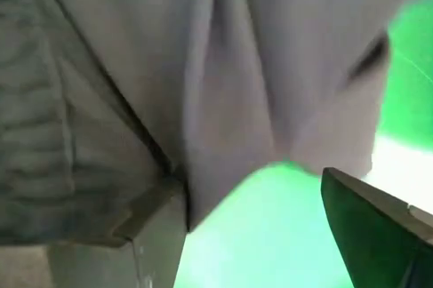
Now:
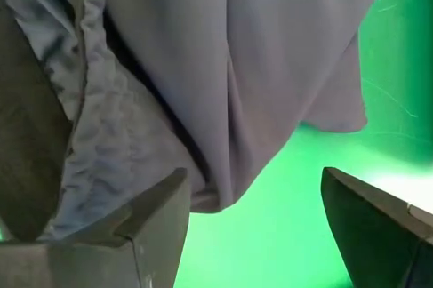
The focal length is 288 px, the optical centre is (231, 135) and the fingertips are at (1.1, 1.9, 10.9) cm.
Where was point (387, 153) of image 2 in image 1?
[406, 139]
